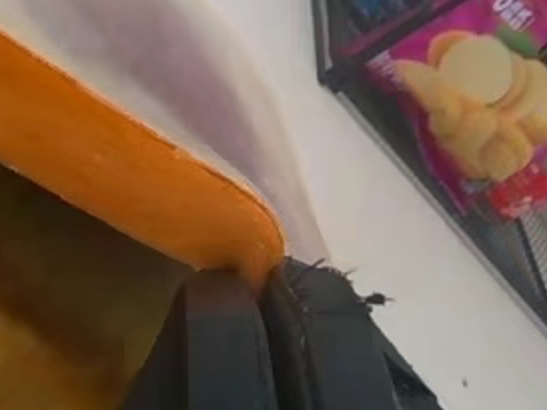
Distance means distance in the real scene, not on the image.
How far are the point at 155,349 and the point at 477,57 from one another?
38.2cm

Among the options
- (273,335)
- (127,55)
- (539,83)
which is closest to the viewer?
(273,335)

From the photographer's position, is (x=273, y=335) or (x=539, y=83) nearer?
(x=273, y=335)

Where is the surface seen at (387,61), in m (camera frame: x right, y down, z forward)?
(0.062, -0.079, 0.444)

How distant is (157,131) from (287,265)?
0.069ft

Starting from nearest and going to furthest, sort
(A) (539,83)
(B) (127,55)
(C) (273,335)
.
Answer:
(C) (273,335) < (B) (127,55) < (A) (539,83)

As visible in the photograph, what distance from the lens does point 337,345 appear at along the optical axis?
7.5cm

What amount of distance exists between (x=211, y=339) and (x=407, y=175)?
401 mm

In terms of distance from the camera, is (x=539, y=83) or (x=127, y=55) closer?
(x=127, y=55)

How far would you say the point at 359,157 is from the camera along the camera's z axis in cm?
40.7

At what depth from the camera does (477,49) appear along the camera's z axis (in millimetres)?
427

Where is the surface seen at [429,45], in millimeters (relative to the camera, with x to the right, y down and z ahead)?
(83, -86, 434)

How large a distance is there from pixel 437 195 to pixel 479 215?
0.077 meters

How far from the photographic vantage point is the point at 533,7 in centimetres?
41.6

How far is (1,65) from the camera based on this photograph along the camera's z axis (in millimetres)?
80

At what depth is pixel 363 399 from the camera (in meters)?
0.069

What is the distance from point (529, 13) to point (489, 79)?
3.8 cm

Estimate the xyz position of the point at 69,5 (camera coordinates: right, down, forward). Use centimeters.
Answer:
(-2.8, -2.7, 10.6)

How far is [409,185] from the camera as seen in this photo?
46.2 cm

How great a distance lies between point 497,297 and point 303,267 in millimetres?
449

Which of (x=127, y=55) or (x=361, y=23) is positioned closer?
(x=127, y=55)

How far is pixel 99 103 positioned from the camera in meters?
0.083

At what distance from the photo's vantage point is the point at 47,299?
0.121 metres
